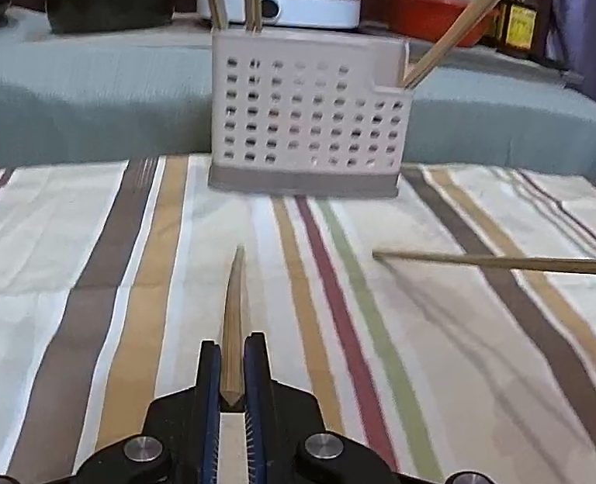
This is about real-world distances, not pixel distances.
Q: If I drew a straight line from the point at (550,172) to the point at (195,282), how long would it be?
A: 23.9 inches.
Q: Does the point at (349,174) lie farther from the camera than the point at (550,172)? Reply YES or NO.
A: NO.
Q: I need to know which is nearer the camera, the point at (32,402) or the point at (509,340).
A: The point at (32,402).
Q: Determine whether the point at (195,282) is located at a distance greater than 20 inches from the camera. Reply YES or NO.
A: NO.
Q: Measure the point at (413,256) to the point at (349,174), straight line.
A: 4.7 inches.
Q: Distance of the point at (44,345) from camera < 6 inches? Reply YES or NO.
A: NO.
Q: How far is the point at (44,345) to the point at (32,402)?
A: 1.6 inches.
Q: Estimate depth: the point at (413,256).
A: 14.2 inches.
